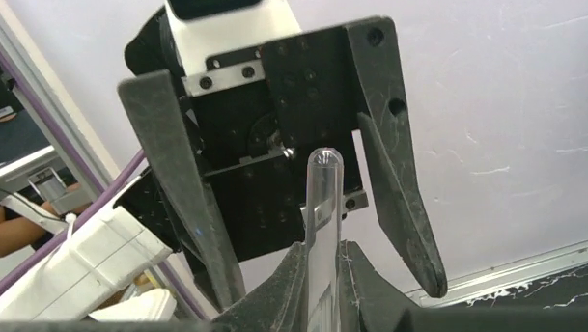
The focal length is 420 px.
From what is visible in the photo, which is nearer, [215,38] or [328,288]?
[328,288]

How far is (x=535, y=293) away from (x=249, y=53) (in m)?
0.566

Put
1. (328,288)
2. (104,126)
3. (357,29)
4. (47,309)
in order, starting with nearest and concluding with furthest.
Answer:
(328,288) → (357,29) → (47,309) → (104,126)

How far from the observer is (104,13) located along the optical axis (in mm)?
596

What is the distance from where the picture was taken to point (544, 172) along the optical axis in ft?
2.047

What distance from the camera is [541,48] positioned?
55.5 cm

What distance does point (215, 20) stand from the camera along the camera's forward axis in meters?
0.199

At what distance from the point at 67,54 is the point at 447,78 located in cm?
53.4

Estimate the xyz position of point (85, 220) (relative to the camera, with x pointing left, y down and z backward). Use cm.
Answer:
(15.7, 4.2, -32.9)

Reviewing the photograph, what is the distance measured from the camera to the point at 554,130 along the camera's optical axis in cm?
59.7

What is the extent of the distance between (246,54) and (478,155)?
20.69 inches

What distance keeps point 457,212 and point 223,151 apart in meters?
0.556

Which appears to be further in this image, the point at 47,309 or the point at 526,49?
the point at 526,49

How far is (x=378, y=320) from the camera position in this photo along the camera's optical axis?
0.073 metres

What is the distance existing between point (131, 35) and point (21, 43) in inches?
5.41

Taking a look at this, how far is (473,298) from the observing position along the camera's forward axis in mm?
606

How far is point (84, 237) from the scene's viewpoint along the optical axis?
0.315 meters

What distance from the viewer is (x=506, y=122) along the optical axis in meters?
0.599

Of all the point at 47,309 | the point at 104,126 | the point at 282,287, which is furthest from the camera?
the point at 104,126

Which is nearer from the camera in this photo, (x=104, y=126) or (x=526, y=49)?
(x=526, y=49)

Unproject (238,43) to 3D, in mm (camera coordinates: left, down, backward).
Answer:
(25, -56, -200)

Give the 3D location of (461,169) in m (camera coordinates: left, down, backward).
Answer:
(-0.262, 0.005, -0.636)

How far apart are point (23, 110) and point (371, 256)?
0.667m
